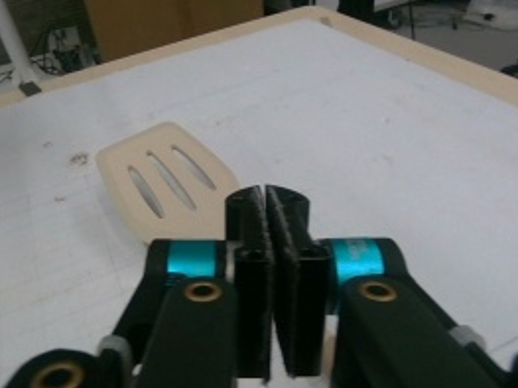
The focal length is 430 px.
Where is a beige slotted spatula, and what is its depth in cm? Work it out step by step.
Location: (162, 205)
Edge pixels: (122, 213), (222, 163)
Span in pixels = √((222 - 122)² + (213 - 163)²) = 112 px
Physical span ≈ 7.5 cm
Depth = focal length · physical span / span in pixels = 430 · 7.5 / 112 = 28.8 cm
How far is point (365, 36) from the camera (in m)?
0.542
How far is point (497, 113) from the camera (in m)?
0.336
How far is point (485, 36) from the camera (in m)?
2.020
